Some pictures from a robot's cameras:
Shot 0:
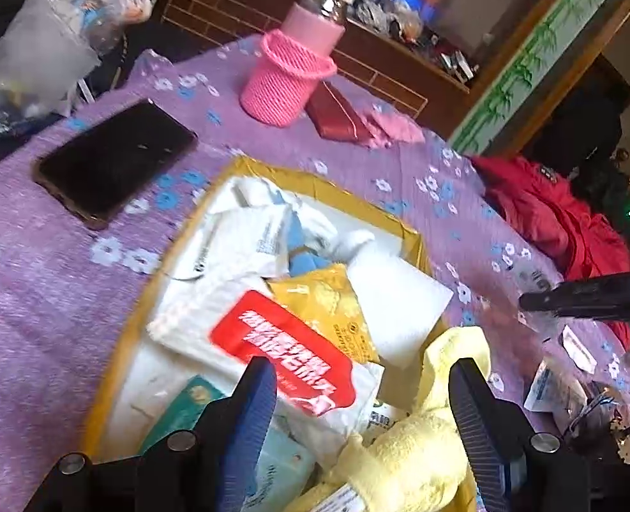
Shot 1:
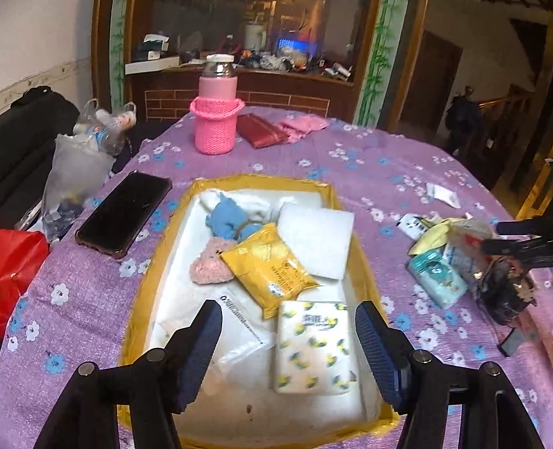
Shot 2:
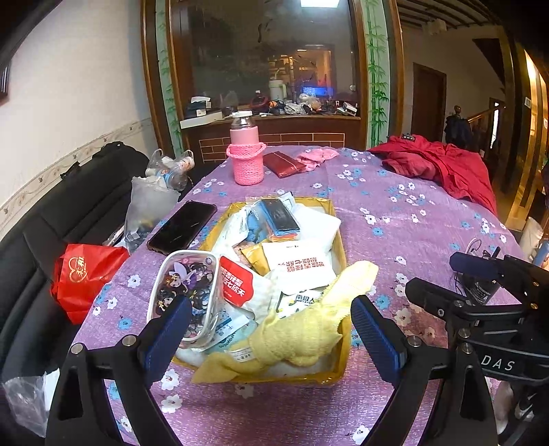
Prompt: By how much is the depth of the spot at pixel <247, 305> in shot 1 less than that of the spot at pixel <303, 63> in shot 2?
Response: 79.6 cm

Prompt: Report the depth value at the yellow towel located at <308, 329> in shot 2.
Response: roughly 15.1 cm

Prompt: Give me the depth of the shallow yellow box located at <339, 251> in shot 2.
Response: roughly 25.6 cm

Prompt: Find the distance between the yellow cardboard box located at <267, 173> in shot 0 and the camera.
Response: roughly 32.9 cm

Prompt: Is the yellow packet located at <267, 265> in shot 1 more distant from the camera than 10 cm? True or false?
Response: true

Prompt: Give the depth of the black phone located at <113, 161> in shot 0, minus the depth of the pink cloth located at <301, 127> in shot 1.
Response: -28.5 cm

